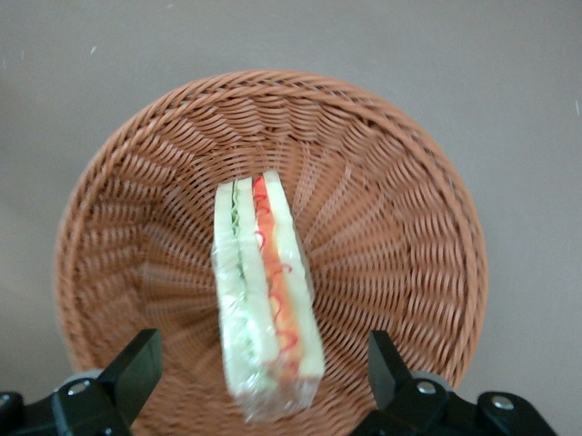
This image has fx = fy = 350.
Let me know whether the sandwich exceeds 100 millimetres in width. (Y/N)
N.
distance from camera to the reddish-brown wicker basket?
275 millimetres.
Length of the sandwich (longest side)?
155 millimetres.
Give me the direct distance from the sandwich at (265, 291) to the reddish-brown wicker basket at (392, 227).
129 millimetres.
